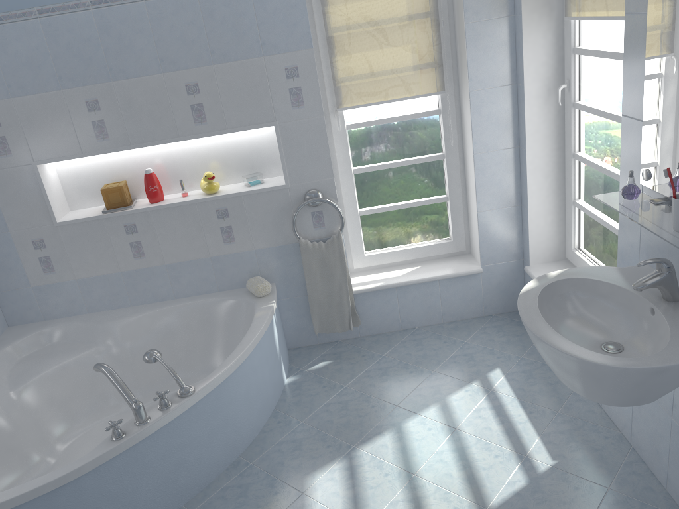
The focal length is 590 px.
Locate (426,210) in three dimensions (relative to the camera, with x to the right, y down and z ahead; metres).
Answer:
(0.51, -0.26, 3.49)

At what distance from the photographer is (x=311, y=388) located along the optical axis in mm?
3138

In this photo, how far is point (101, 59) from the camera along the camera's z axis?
113 inches

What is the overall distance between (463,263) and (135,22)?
218 cm

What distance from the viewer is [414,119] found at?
10.8 ft

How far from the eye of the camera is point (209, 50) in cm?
289

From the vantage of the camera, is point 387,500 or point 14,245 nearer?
point 387,500

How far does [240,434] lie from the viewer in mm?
2723

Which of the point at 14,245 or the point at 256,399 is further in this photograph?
the point at 14,245

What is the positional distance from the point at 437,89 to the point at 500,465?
1935 millimetres

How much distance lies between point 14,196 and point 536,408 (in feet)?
9.30

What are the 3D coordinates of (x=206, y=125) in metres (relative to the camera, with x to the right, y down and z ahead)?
(-0.68, -0.66, 3.02)

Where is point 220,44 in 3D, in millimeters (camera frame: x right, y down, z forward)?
(-583, -1029, 2882)

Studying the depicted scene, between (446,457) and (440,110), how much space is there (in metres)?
1.83

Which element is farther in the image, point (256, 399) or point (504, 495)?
point (256, 399)

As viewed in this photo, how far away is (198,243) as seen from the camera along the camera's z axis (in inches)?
128

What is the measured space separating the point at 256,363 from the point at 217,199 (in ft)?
3.03

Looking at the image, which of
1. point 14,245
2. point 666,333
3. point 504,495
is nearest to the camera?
point 666,333

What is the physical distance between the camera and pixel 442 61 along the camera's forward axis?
314cm

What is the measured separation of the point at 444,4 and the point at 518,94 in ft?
1.99

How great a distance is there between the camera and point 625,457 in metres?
2.37

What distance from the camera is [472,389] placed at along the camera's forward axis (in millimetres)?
2918

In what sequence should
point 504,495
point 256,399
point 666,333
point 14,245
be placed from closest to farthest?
point 666,333 < point 504,495 < point 256,399 < point 14,245
